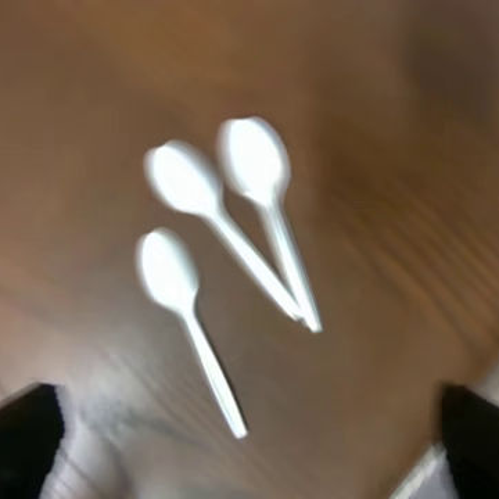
<question>Is the thin white handle at x=222, y=392 on the gripper's right or left side?</question>
<answer>left</answer>
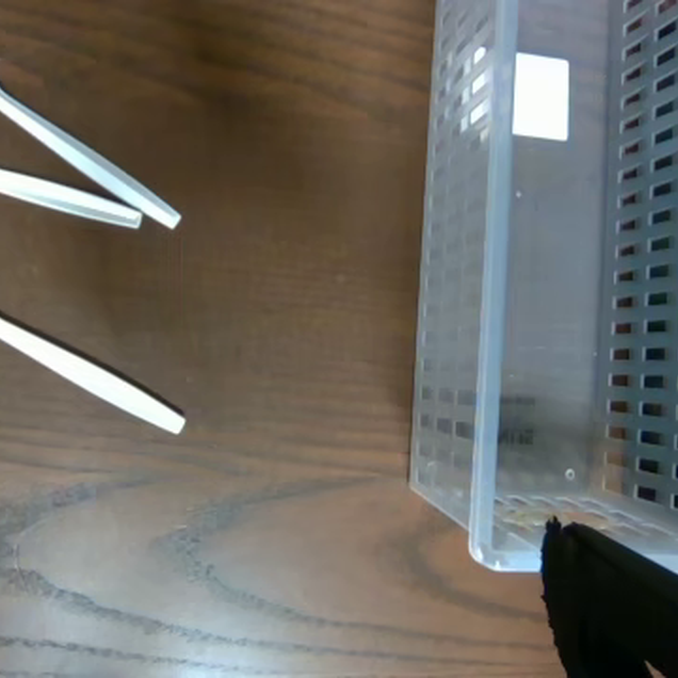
<question>Is the thin white handle at x=89, y=375 on the gripper's right or left side?</question>
<answer>left</answer>
